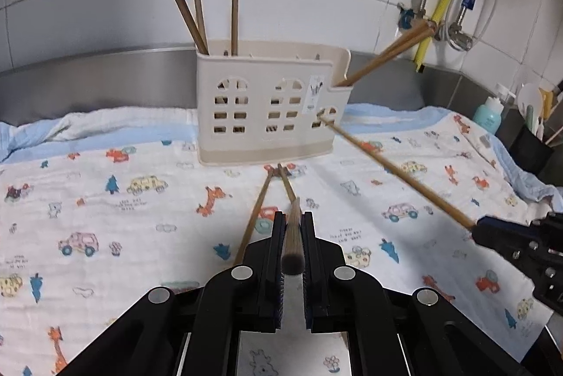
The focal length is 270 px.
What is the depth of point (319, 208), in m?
0.303
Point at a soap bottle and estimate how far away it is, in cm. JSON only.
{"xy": [488, 114], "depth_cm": 48.5}
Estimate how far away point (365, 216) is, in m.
0.305
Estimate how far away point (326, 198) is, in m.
0.318
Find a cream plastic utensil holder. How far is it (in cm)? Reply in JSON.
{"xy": [261, 98], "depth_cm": 28.8}
